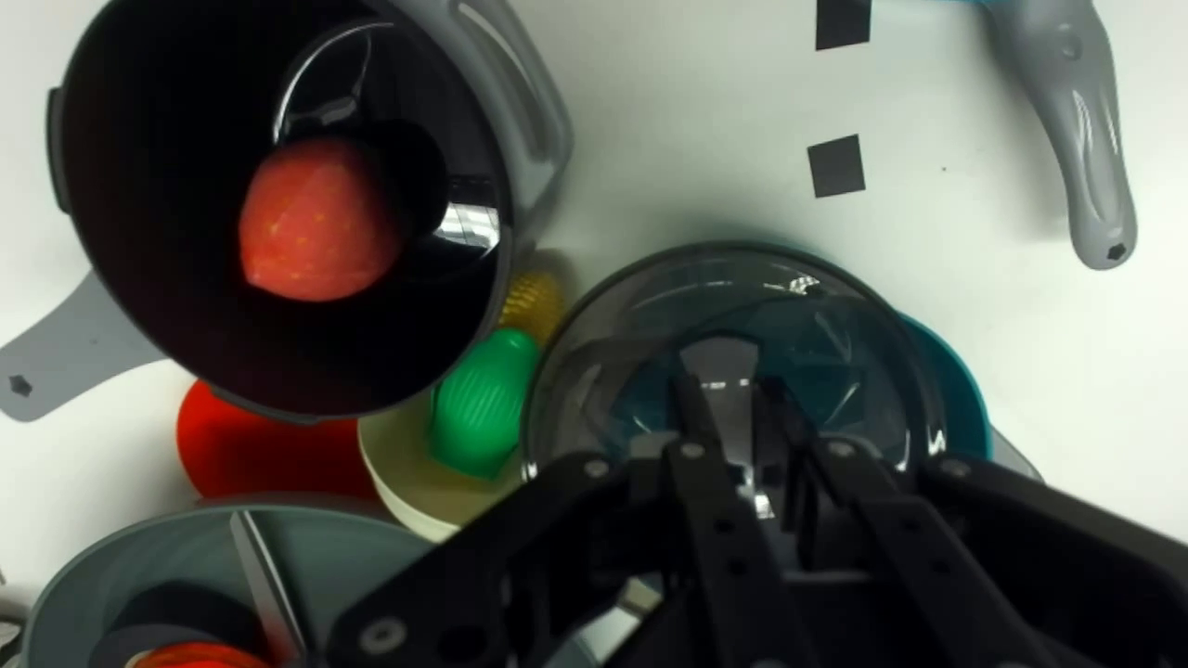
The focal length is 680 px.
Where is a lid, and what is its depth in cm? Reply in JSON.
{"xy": [740, 316], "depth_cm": 17.8}
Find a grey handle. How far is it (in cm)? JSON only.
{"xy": [1053, 35], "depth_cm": 20.3}
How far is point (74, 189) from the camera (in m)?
0.171
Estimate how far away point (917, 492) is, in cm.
12.0
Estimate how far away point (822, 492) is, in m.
0.116
